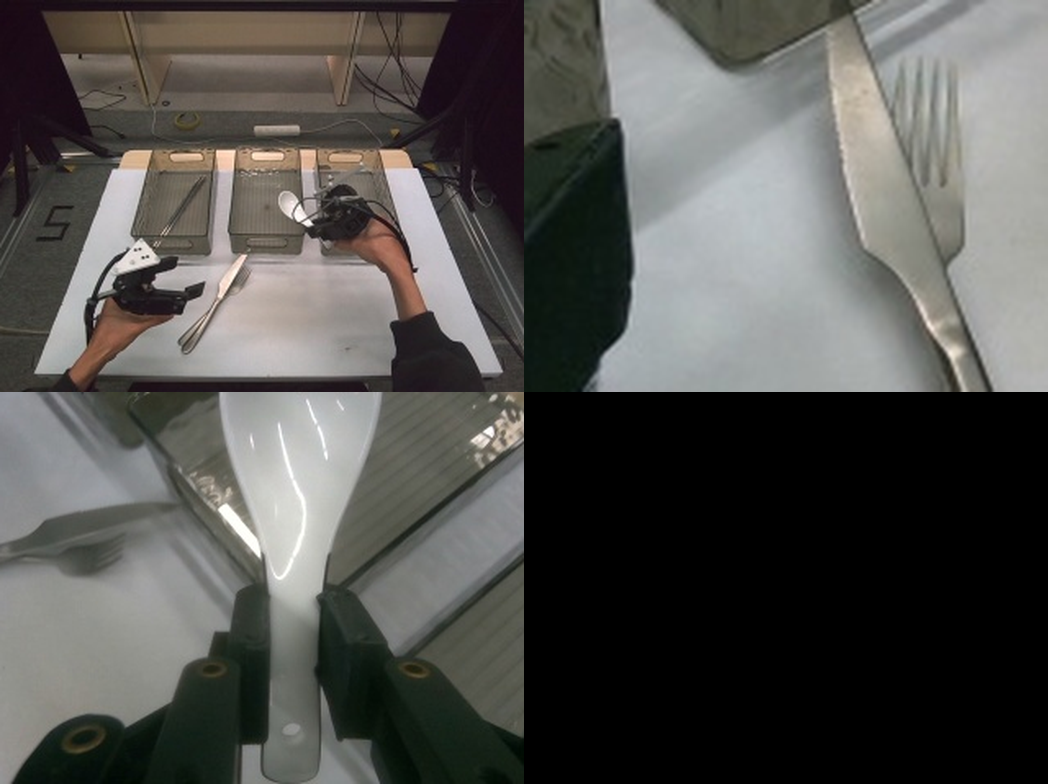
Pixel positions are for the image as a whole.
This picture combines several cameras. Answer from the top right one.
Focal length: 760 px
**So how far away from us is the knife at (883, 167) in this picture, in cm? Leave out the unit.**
21.4

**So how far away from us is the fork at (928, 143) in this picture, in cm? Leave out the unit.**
24.4

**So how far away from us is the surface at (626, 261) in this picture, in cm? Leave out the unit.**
10.0

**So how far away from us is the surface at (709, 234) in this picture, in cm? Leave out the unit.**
22.1

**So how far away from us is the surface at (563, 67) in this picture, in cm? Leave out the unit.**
18.9

